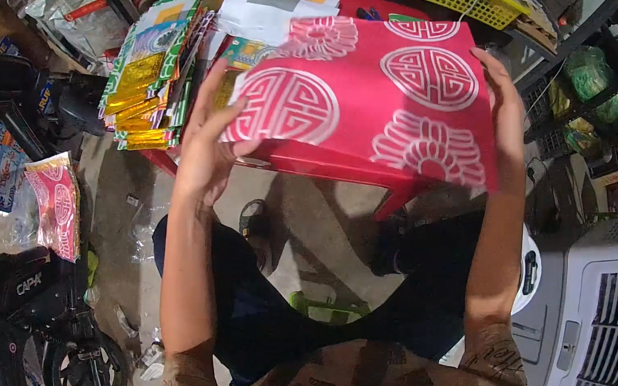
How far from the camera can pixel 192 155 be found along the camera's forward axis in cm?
23.9

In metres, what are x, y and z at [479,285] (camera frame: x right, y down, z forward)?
(0.251, 0.142, 0.291)

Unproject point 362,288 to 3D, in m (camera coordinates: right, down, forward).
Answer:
(0.178, 0.324, 0.788)

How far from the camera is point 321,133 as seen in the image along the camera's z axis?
225 mm

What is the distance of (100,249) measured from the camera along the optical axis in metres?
0.758

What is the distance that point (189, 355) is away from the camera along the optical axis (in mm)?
248

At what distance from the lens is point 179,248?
256 millimetres

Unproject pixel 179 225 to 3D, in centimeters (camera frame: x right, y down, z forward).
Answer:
(-14.4, 3.8, 25.3)

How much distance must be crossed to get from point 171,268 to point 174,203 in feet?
0.262

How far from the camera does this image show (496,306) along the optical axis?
262 mm

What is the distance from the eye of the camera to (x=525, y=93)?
0.828 metres

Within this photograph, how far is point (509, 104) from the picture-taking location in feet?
0.727

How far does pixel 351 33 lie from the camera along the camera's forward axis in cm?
32.2

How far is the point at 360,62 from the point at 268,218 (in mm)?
604

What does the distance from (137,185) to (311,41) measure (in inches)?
33.39
